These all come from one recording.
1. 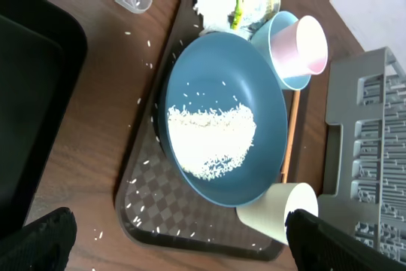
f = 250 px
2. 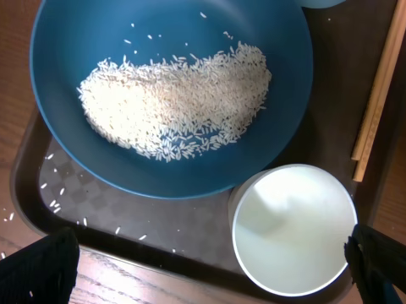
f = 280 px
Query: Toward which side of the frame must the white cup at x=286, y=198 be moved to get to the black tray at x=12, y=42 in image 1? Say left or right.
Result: left
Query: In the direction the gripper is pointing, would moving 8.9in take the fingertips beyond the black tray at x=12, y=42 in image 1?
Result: Yes
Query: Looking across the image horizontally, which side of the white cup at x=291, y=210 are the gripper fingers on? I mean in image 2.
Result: left
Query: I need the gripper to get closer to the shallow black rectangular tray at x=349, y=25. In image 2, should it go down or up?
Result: up
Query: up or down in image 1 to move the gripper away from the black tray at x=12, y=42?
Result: down
